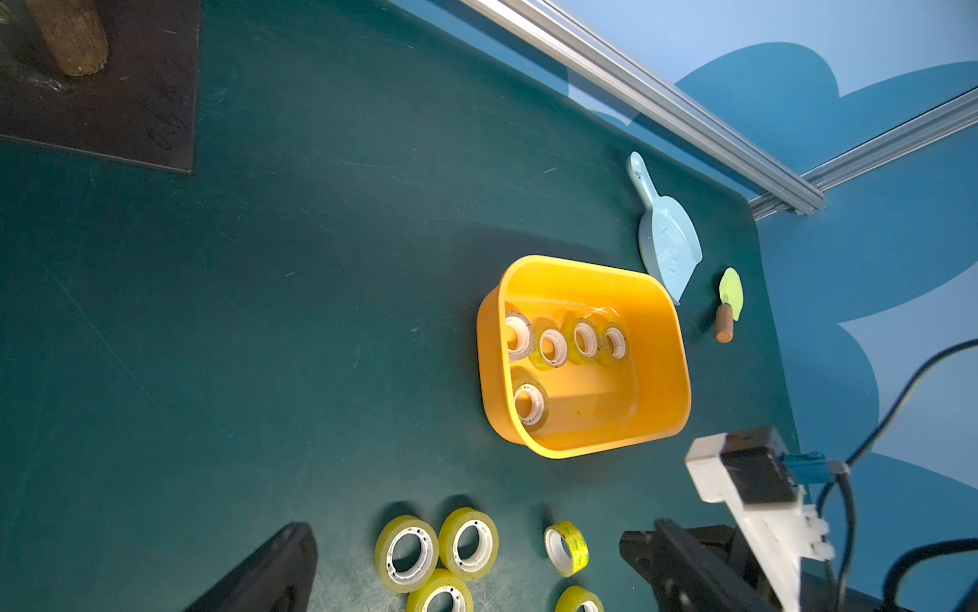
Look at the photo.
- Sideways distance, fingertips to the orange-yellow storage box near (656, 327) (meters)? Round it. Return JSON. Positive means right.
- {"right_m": 0.20}
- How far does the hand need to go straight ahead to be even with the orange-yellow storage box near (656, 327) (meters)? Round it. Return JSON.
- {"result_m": 0.29}
